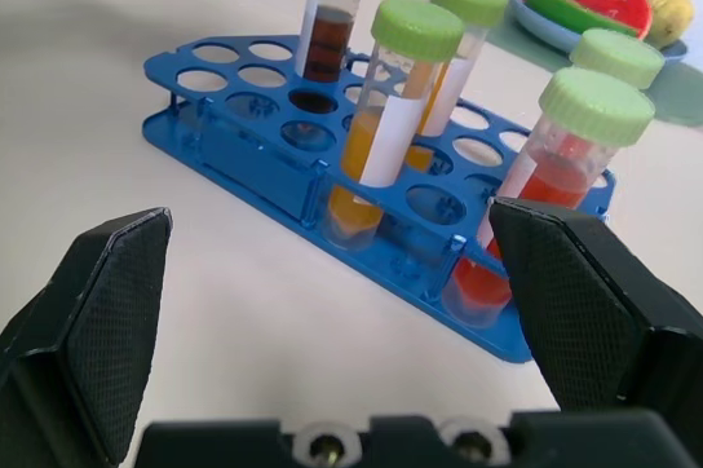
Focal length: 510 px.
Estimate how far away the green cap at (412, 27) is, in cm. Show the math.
Physical span ≈ 3.3 cm
Edges: (376, 14), (458, 44)
Apparent span = √((458 - 376)² + (44 - 14)²) = 87 px
Distance from the camera = focal length · physical span / apparent span = 510 · 3.3 / 87 = 19.3 cm
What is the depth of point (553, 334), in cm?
8.0
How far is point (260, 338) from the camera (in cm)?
21.4
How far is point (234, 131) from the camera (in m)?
0.258
